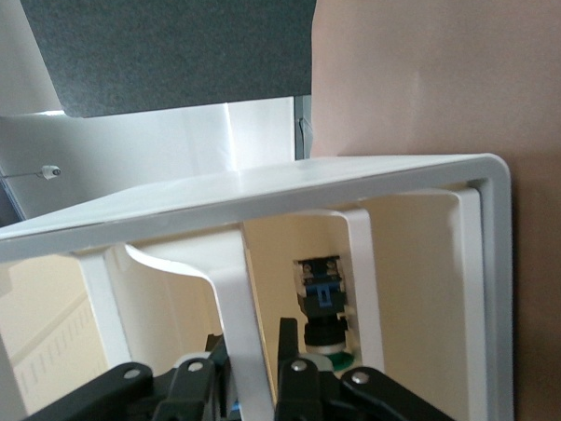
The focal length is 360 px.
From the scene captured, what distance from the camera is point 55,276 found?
248 mm

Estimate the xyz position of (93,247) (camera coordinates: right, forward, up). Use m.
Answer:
(-0.089, 0.172, -0.018)

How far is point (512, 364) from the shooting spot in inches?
8.43

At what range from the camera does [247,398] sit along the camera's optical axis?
5.08 inches

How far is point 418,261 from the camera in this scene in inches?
10.23

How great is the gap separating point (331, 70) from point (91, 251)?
0.414m

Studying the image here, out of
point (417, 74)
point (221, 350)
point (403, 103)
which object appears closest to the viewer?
point (221, 350)

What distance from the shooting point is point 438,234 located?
230 mm

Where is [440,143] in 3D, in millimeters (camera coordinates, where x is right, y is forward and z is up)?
(119, 266, 49)

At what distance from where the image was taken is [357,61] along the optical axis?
15.77 inches

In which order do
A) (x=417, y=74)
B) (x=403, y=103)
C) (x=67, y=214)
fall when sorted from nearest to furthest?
(x=67, y=214) < (x=417, y=74) < (x=403, y=103)

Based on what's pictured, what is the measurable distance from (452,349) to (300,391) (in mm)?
179

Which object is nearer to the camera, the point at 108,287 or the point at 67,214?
the point at 108,287

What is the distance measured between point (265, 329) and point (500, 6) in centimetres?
24.1

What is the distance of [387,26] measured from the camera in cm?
32.3

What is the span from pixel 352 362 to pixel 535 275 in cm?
12.5

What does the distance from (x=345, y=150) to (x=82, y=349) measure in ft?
1.199

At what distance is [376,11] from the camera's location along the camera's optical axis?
0.338 metres

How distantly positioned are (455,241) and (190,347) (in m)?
0.196

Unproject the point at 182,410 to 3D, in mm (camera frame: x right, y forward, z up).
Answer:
(-25, 90, -51)

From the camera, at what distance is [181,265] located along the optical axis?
142mm

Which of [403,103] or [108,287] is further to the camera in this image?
[403,103]

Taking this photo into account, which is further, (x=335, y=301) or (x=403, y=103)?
(x=403, y=103)
